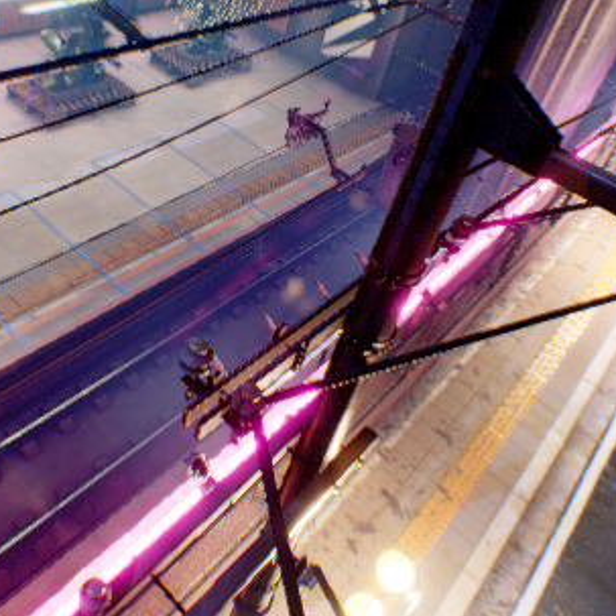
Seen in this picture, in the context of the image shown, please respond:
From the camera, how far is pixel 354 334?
2830mm

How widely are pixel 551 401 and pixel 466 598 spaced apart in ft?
11.6

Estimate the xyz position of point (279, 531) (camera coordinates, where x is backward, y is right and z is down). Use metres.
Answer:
(-1.92, -0.09, 0.60)

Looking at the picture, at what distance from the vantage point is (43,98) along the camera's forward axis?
73.1 feet

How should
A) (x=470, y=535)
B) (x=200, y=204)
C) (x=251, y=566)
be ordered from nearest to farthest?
(x=251, y=566), (x=470, y=535), (x=200, y=204)

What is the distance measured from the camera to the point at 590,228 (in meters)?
14.0

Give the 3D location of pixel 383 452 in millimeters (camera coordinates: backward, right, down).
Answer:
(-8789, 925, 1760)

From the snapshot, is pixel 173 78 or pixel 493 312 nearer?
pixel 493 312

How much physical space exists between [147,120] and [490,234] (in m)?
16.7

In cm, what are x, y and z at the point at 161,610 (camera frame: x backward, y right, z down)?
(-551, -118, 233)

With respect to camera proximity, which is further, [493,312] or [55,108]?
[55,108]

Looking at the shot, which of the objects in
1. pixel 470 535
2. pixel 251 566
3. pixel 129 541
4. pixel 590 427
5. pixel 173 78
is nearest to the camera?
pixel 251 566

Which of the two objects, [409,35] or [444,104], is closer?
[444,104]

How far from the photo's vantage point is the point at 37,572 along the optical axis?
1349 centimetres

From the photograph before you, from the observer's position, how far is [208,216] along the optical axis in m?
20.8

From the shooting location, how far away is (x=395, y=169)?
42.7 ft

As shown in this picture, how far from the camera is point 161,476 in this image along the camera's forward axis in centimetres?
1445

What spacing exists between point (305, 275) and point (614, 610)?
1474cm

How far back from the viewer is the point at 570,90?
604 inches

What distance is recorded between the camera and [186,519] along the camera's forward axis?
10.1ft

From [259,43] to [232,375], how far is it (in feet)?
105

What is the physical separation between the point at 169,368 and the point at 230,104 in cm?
1321

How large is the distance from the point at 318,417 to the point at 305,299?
17868mm
